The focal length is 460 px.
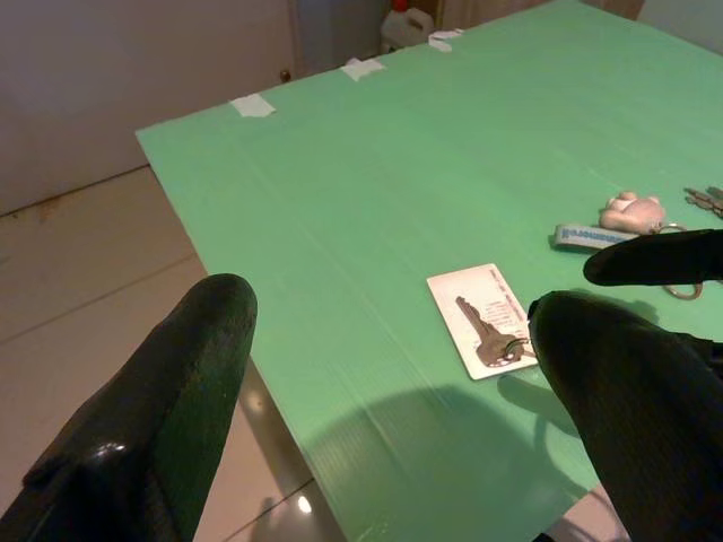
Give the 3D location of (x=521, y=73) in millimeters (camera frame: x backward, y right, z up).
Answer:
(-508, 170, 224)

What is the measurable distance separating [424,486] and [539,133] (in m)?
0.339

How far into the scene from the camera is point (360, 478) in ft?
0.756

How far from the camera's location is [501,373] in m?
0.267

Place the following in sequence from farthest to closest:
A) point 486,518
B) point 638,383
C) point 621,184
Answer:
point 621,184, point 486,518, point 638,383

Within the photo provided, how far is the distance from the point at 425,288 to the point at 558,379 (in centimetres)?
21.9

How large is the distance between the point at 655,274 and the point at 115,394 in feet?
0.721

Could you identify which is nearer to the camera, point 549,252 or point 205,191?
point 549,252

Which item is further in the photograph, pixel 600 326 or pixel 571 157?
pixel 571 157

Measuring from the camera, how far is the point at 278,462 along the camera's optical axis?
2.454ft

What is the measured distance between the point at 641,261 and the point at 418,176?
0.697 ft

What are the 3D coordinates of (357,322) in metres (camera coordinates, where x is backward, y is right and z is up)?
(-0.292, -0.007, -0.030)

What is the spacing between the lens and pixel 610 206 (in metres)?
0.341

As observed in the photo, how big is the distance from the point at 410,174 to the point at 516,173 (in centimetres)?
9.0

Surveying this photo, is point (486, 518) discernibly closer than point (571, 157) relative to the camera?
Yes

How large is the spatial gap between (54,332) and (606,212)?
923 millimetres

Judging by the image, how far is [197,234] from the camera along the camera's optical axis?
1.145 feet

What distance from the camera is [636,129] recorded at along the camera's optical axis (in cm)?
43.4

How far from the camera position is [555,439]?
9.56 inches

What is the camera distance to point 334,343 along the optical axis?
0.282m

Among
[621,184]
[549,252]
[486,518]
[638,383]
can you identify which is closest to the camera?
[638,383]

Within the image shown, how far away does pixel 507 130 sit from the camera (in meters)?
0.434

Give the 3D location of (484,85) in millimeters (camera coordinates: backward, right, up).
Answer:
(-492, 125, 204)
